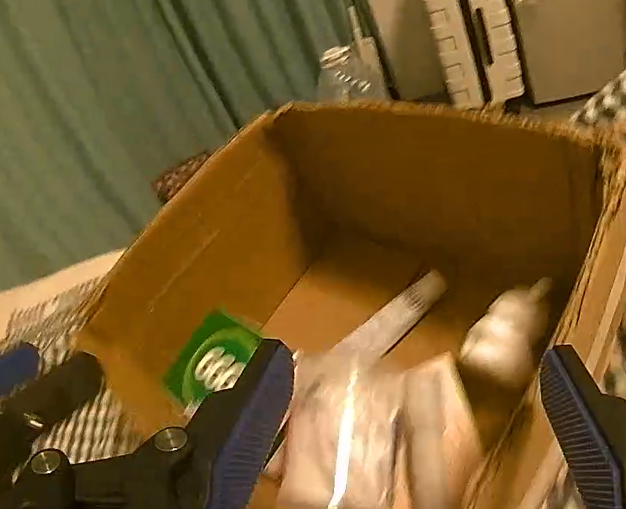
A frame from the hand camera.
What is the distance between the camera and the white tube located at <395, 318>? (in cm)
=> 33.4 cm
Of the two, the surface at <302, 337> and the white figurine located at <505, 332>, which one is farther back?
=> the surface at <302, 337>
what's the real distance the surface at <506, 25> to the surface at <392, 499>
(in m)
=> 1.565 m
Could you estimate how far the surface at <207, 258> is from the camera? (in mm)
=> 351 mm
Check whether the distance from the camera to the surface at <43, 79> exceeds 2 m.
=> no
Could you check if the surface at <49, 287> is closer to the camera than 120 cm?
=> yes
